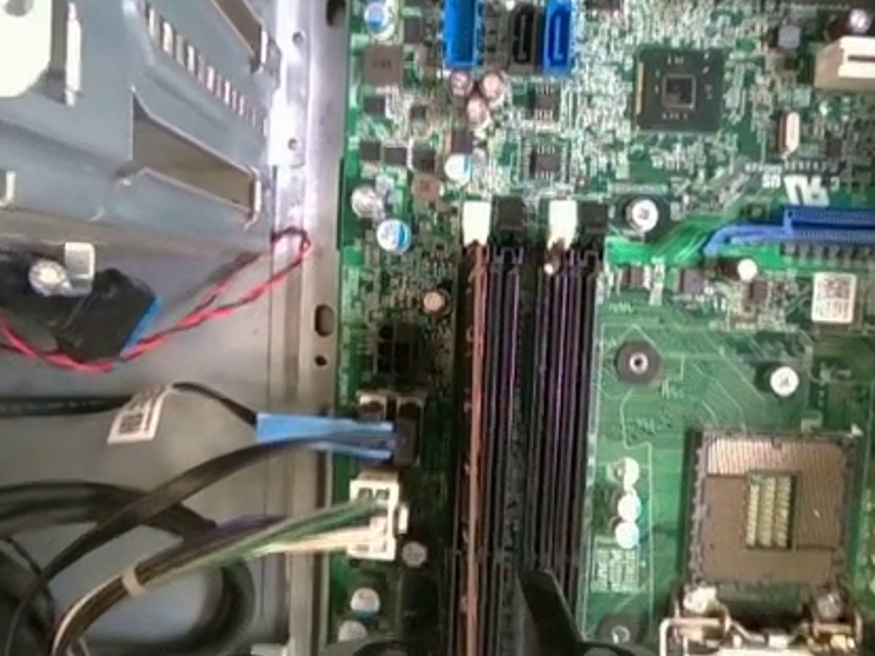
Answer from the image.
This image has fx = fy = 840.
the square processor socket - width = 4 cm
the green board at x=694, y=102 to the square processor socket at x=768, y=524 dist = 11 cm
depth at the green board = 22 cm
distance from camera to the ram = 22 cm
